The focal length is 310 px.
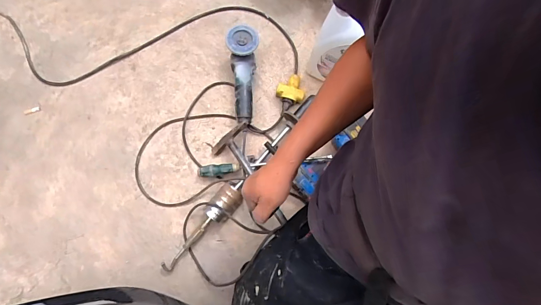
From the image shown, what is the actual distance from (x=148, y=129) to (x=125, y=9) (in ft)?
1.48

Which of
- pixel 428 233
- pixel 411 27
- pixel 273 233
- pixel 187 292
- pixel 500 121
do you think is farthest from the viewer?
pixel 187 292

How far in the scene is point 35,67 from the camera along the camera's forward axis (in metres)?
0.98

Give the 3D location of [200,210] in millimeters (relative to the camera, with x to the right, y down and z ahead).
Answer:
(-194, 160, 862)

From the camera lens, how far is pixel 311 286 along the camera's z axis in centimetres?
56.6

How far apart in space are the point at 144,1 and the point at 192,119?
1.539 feet

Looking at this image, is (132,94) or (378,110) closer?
(378,110)

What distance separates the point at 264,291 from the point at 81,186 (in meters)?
0.60

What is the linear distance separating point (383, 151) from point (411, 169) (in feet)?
0.11

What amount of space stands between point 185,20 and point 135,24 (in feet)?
0.54

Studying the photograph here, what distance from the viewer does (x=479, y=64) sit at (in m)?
0.20

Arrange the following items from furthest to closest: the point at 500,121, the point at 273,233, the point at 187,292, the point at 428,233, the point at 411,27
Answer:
the point at 187,292
the point at 273,233
the point at 428,233
the point at 411,27
the point at 500,121

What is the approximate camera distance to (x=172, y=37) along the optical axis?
3.336 ft

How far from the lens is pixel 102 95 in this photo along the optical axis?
3.184 feet

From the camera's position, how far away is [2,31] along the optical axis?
100.5 centimetres

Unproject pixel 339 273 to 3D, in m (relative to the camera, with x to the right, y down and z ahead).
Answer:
(0.125, 0.219, 0.563)

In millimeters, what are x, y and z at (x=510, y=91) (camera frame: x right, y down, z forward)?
(151, -38, 195)

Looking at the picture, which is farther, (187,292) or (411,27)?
(187,292)

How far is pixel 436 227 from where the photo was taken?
11.30 inches

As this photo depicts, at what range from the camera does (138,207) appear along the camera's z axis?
87.0 centimetres

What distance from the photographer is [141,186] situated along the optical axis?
88.3cm

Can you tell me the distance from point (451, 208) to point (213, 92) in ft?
2.64
